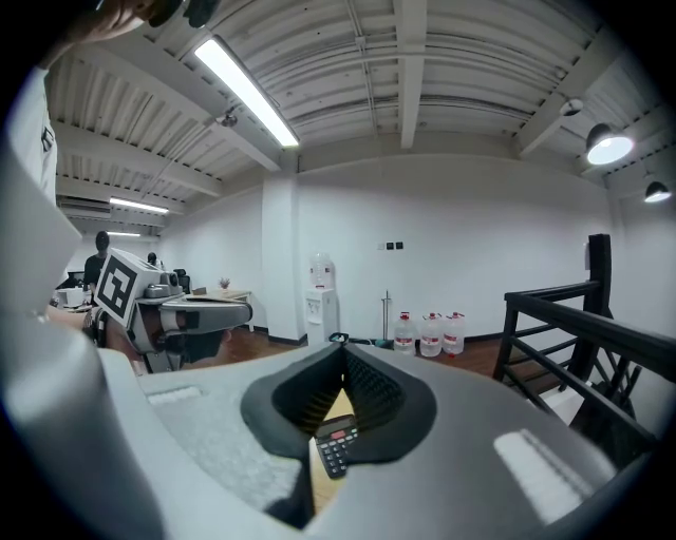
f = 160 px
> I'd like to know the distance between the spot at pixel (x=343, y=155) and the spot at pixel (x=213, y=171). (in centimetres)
about 234.5 centimetres
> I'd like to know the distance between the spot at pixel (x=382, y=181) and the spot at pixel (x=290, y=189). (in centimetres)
about 123.6 centimetres
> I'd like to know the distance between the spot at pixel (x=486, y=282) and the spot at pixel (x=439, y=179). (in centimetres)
about 143.7 centimetres
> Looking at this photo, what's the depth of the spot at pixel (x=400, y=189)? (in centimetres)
about 184.4 centimetres
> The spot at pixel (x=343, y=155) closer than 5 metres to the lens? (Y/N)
Y
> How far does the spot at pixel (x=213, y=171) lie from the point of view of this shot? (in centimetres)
about 218.1 centimetres
